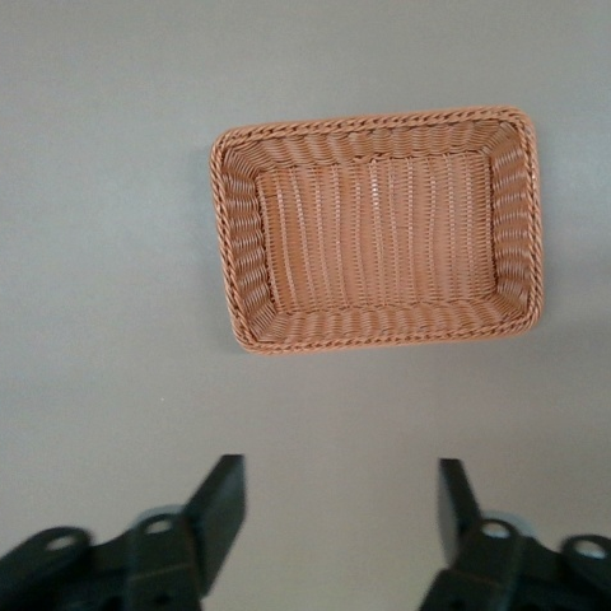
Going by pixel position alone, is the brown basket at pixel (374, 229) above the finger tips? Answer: yes
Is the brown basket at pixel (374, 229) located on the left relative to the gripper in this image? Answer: no
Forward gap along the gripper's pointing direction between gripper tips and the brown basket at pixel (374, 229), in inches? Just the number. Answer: 17.0
